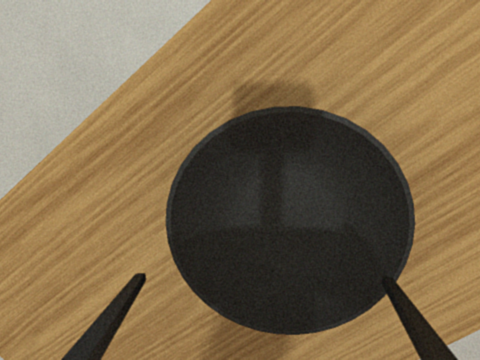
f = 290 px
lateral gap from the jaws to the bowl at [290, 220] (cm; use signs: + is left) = -1.8
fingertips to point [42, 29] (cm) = 21.1
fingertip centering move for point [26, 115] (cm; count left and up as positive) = (16.9, 5.6)
